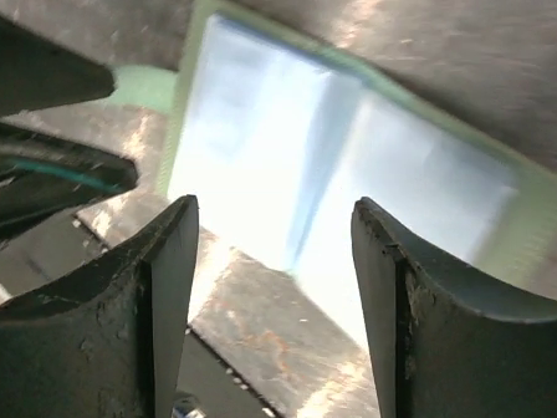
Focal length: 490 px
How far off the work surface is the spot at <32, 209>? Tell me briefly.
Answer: Measured up from the work surface, the spot at <32, 209> is at 8.8 cm.
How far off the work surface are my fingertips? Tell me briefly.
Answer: The fingertips are 5.7 cm off the work surface.
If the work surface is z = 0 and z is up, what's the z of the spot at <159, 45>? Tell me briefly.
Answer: Measured up from the work surface, the spot at <159, 45> is at 0.0 cm.
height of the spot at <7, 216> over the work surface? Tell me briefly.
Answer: Measured up from the work surface, the spot at <7, 216> is at 9.4 cm.
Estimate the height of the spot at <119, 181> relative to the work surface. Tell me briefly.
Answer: Measured up from the work surface, the spot at <119, 181> is at 6.5 cm.
